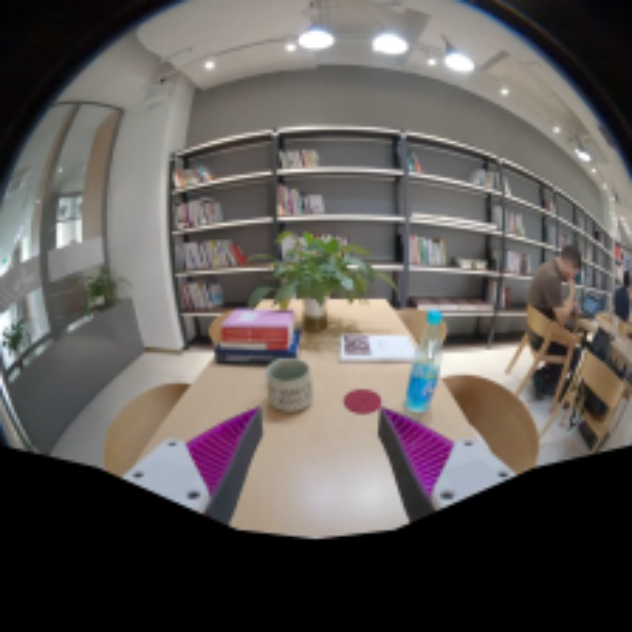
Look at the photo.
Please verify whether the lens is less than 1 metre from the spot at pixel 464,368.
no
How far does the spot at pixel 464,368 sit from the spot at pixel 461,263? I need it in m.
About 0.97 metres apart.
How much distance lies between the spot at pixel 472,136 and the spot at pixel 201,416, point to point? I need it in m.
The distance is about 3.22 metres.
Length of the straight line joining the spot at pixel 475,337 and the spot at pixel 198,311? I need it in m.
Around 2.99 metres, point to point.
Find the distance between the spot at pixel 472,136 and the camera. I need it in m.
1.71 metres, roughly.
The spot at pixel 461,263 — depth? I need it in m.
Estimated at 2.02 metres.
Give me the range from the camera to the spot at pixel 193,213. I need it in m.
Somewhere near 2.00 metres.
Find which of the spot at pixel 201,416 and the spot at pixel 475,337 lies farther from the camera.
the spot at pixel 475,337
